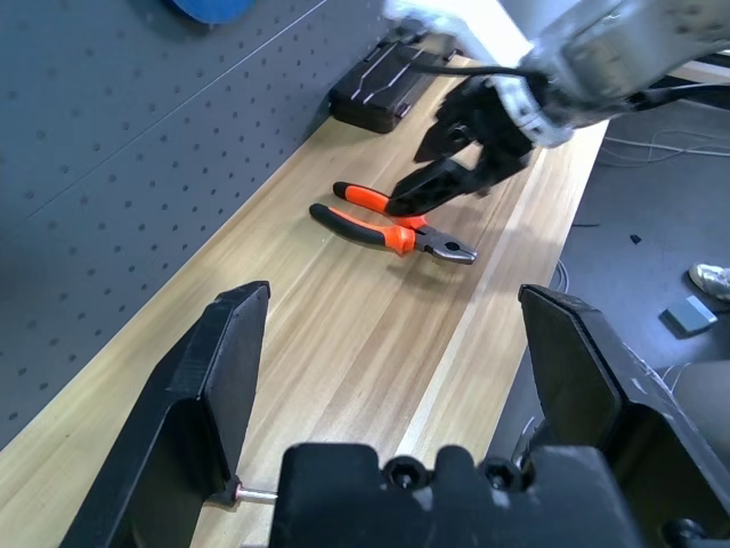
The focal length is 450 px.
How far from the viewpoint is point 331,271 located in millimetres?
385

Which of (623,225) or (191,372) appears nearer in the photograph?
(191,372)

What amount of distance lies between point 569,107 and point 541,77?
0.025m

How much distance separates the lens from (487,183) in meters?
0.327

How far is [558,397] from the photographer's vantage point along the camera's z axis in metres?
0.097

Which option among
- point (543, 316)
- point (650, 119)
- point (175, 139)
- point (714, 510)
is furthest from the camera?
point (650, 119)

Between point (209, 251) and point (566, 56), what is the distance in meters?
0.308

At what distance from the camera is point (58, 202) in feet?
0.883

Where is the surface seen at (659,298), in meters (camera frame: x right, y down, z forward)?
(0.700, 0.056, 1.049)

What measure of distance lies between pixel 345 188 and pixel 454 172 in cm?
13.1

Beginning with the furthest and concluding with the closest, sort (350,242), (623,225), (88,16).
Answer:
1. (623,225)
2. (350,242)
3. (88,16)

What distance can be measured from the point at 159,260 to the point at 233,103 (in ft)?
0.466

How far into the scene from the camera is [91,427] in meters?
0.309

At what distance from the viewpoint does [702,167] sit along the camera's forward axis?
1.300 m

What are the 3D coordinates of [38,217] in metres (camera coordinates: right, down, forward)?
(-0.191, -0.034, 0.261)

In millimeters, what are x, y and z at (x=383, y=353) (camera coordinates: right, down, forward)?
(15, 59, 338)

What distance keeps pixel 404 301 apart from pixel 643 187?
1212mm

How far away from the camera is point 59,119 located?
252 mm

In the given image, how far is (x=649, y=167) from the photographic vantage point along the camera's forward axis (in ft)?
4.309

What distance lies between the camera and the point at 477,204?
1.403 feet

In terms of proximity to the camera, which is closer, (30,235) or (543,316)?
(543,316)

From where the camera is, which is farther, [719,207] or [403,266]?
[719,207]

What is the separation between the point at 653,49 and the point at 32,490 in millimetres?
441
